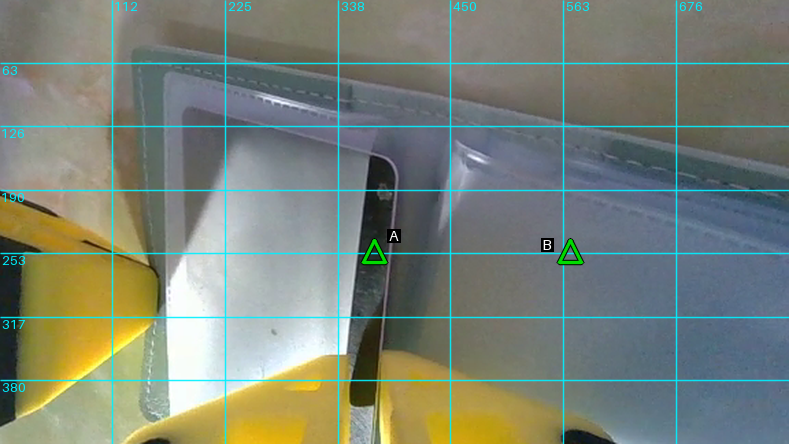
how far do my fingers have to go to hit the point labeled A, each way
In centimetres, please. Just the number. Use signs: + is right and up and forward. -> 0.2, 1.8, 1.3
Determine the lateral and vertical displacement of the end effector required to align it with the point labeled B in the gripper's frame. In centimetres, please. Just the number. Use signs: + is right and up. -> 3.1, 2.7
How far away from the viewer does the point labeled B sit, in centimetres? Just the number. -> 8.1
